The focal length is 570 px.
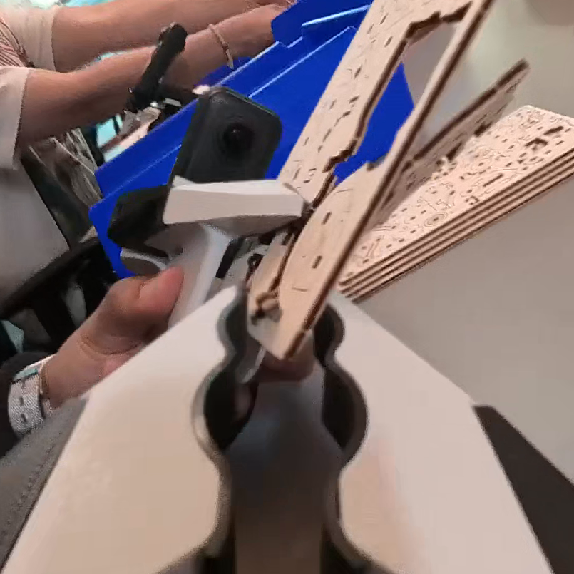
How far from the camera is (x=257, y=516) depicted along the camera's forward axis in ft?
0.778

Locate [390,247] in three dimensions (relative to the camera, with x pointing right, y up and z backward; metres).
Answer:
(0.061, 0.020, -0.340)

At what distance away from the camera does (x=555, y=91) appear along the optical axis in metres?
0.426

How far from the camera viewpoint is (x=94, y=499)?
7.4cm

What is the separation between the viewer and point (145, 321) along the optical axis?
0.212 metres

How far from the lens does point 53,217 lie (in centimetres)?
104.5

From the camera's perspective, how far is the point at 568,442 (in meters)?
0.191

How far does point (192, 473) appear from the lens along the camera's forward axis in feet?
0.257

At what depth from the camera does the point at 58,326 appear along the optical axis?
1058mm

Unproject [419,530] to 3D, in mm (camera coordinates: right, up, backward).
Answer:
(17, -31, -70)

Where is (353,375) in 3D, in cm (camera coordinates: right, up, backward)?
(1.2, -1.6, -10.0)

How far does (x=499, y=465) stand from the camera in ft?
0.264
